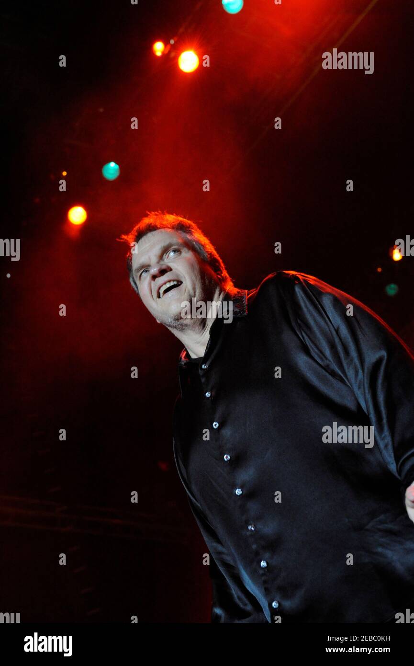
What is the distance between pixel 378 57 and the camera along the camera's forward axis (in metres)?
2.87

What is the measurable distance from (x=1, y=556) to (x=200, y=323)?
7.50 feet

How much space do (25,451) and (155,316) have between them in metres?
1.87

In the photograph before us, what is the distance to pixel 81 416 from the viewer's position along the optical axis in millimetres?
3723

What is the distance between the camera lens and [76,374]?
12.0 ft

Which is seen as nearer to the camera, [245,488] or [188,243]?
[245,488]

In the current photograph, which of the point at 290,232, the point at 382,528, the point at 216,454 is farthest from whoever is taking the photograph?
the point at 290,232

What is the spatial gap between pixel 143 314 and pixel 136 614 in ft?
6.50

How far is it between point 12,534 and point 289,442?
2461 millimetres

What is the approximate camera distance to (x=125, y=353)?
12.4 feet

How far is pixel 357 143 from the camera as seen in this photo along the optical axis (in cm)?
308

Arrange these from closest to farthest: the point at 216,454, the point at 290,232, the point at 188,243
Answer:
the point at 216,454, the point at 188,243, the point at 290,232

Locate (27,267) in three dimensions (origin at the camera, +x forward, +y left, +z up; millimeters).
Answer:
(3400, 1082, 395)

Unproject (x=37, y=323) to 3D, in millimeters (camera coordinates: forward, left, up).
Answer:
(3432, 1033, 57)

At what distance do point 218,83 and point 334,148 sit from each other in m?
0.73

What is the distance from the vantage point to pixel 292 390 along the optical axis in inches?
66.4

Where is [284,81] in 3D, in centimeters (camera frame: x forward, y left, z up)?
(305, -42, 136)

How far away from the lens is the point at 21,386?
11.4 ft

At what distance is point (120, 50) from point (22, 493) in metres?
2.64

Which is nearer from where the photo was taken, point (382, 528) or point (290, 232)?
point (382, 528)

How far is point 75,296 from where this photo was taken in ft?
11.5

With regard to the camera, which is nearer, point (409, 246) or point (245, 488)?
point (245, 488)

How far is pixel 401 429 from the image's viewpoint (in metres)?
1.45
